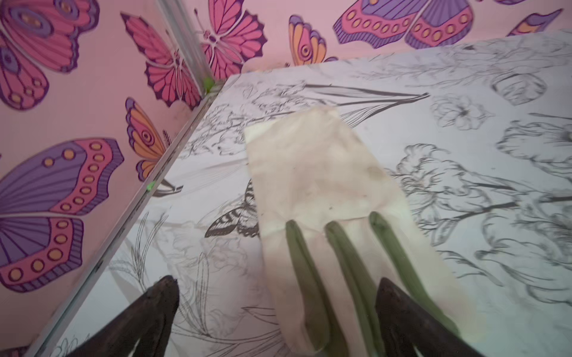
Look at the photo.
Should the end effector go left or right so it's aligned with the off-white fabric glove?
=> Hmm, right.
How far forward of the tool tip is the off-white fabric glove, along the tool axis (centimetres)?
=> It's 8 cm.
